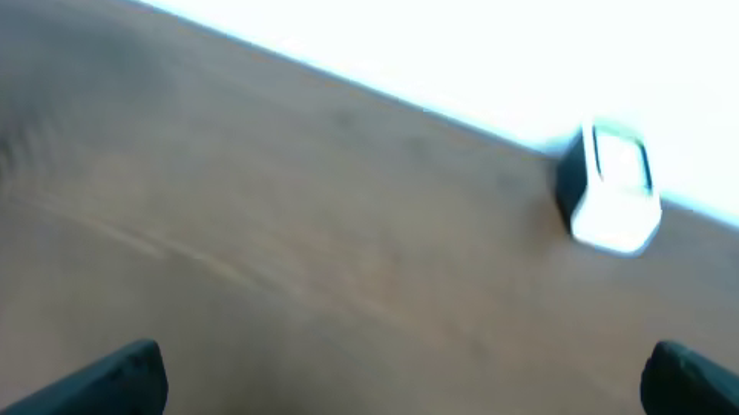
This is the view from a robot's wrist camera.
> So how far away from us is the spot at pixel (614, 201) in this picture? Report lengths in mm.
It's about 473 millimetres away.
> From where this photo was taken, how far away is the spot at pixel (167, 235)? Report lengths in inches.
I'd say 14.0 inches.
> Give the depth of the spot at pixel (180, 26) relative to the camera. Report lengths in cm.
56.5 centimetres.
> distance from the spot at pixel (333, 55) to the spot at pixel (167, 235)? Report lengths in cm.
Just about 31.1 centimetres.
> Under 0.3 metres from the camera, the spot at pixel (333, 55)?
No.
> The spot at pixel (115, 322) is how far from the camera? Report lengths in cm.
Maybe 29.8 centimetres.
